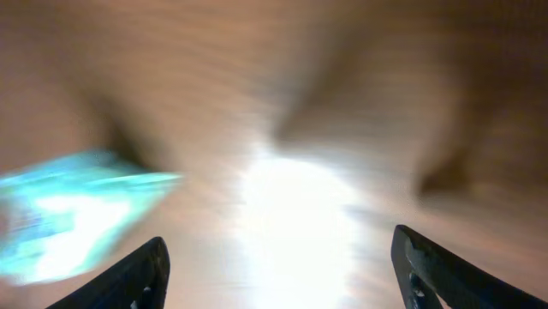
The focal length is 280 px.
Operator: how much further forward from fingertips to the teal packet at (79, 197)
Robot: 4.7 cm.
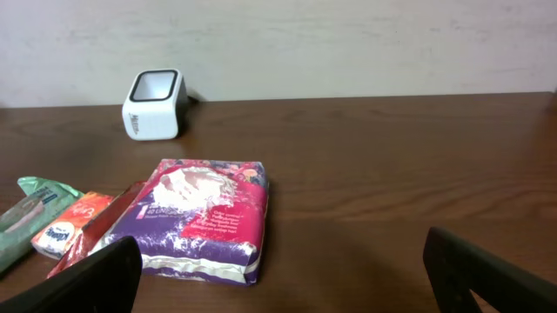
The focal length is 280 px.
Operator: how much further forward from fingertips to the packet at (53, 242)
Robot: 13.3 cm.
